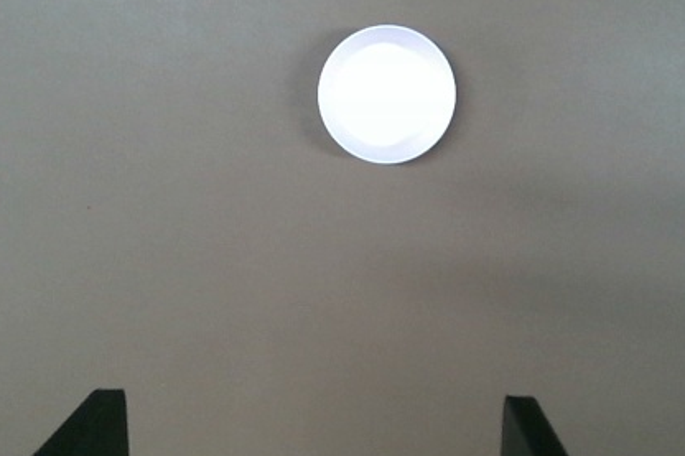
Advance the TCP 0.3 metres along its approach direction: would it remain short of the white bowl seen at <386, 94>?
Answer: Yes.
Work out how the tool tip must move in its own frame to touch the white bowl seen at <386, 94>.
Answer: 0.037 metres to the right, 0.113 metres up, 0.431 metres forward.
